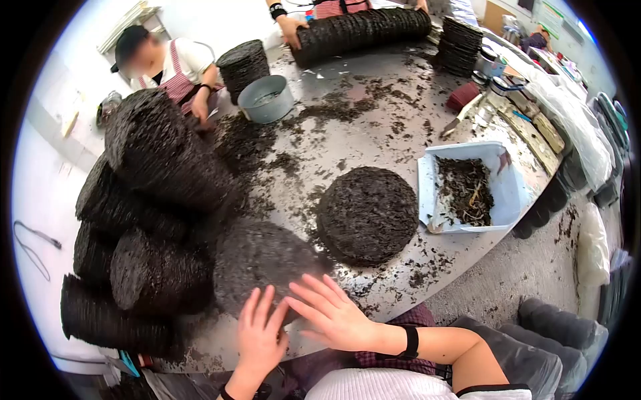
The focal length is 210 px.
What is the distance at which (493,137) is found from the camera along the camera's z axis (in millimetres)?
514

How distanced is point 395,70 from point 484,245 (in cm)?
73.8

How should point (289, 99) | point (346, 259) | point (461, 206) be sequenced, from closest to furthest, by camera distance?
point (346, 259) → point (461, 206) → point (289, 99)

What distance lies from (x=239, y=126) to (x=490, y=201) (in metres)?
0.831

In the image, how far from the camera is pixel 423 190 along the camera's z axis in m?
0.470

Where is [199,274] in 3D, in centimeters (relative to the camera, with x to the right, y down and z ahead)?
(-32.7, 18.4, 43.7)

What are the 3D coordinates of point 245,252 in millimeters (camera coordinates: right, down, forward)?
(-146, 91, 350)

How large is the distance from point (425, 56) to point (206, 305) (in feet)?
4.268

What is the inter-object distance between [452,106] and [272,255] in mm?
725

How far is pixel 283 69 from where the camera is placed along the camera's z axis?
2.576 ft

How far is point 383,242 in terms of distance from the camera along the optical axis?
377 millimetres

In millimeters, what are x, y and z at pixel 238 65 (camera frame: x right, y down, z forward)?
(-305, -488, 557)

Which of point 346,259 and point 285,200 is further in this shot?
point 285,200

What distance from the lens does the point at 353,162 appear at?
54.8 centimetres

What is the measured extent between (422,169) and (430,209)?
0.375 feet

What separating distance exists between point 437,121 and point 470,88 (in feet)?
0.815

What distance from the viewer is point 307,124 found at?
626 millimetres

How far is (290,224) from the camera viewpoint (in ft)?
1.675

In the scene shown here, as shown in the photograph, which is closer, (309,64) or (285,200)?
(285,200)

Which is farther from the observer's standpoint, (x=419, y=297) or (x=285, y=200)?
(x=285, y=200)

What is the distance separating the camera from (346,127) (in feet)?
1.969

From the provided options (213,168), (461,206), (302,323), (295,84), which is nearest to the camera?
(302,323)

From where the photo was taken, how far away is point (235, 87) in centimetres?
63.5
